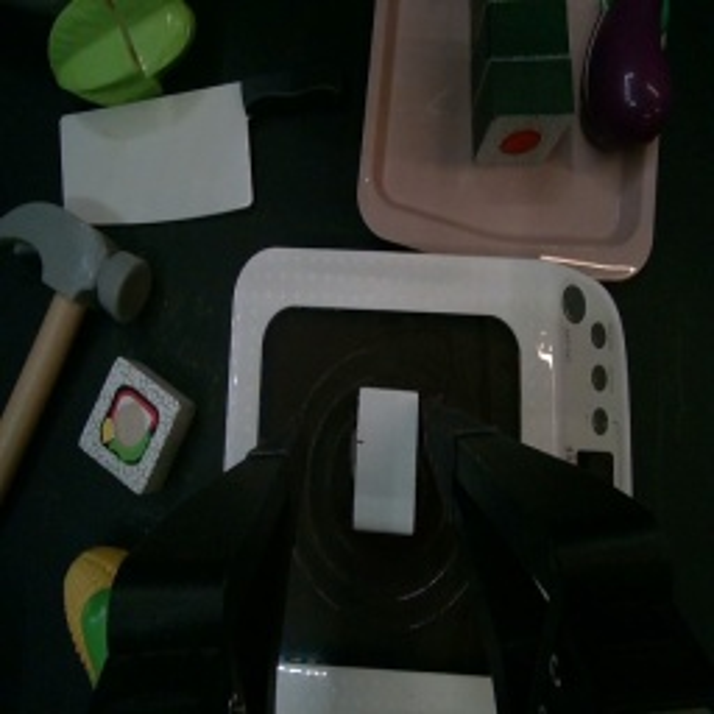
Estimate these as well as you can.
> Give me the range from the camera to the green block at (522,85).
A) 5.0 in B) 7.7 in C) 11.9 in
B
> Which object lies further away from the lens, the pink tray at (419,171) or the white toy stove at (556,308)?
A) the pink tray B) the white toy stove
A
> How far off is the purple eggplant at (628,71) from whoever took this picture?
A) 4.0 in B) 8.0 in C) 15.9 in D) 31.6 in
B
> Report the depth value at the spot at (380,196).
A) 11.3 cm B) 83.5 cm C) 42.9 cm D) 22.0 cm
D
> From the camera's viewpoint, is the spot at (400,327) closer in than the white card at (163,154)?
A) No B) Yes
B
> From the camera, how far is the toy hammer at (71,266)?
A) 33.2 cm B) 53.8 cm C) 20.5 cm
C
